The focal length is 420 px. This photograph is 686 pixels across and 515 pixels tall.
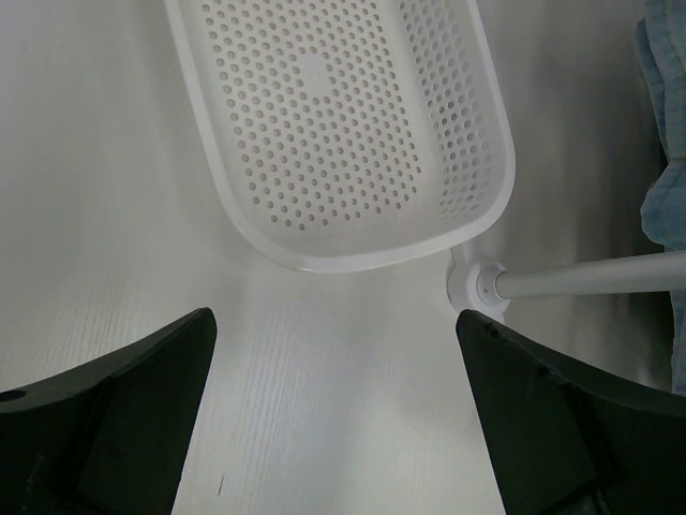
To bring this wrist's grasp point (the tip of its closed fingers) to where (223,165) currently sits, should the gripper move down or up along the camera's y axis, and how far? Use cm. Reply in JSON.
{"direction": "up", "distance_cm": 7.7}

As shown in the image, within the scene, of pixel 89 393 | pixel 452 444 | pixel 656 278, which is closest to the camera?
pixel 89 393

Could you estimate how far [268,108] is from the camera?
0.352 m

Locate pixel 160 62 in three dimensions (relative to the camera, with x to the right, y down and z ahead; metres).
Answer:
(-0.147, -0.158, 0.329)

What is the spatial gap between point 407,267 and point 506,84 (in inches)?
9.56

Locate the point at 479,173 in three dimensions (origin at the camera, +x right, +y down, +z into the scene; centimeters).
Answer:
(11.5, -7.5, 35.4)

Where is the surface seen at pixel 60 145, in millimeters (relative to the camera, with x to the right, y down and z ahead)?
(-206, -84, 300)

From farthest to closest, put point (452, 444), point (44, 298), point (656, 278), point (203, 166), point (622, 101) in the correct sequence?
point (622, 101) → point (452, 444) → point (203, 166) → point (44, 298) → point (656, 278)

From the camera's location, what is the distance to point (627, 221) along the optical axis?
502 millimetres

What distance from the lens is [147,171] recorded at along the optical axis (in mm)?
319

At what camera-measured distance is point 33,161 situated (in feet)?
0.963

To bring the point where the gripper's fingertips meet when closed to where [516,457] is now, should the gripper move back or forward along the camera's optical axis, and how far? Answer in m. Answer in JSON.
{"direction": "back", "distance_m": 0.049}

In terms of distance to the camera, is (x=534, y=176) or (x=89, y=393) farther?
(x=534, y=176)

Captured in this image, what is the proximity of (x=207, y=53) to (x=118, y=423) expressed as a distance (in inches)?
12.97

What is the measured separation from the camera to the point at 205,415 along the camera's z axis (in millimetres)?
316

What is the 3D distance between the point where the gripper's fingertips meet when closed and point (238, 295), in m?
0.202

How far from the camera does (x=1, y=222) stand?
0.283m

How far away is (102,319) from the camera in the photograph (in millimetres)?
298

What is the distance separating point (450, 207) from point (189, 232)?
0.219 m

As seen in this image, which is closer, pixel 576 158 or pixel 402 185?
pixel 402 185

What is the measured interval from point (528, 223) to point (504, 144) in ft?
0.466

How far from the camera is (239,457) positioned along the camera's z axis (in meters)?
0.321

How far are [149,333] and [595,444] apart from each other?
0.999ft

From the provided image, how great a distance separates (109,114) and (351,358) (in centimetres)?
27.2

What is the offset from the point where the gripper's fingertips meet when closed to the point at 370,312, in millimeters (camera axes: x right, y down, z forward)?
(25, 26, 222)

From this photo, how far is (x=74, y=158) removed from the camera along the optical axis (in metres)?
0.303
